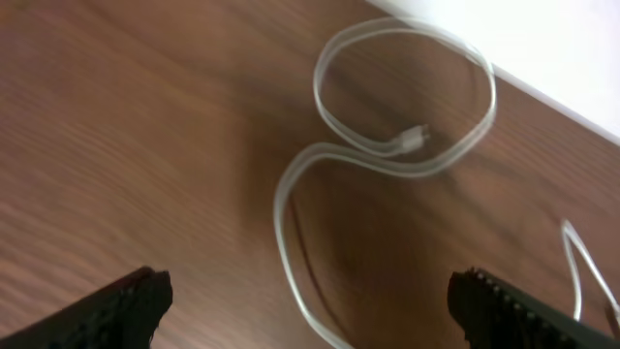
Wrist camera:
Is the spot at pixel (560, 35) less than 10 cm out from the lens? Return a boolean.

False

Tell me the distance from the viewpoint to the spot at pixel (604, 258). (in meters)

0.239 m

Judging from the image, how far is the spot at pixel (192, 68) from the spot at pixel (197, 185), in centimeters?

9.3 cm

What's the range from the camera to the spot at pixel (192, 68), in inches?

9.5 in

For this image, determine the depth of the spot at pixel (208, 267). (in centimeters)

20.8 cm

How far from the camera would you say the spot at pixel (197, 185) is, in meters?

0.220 m

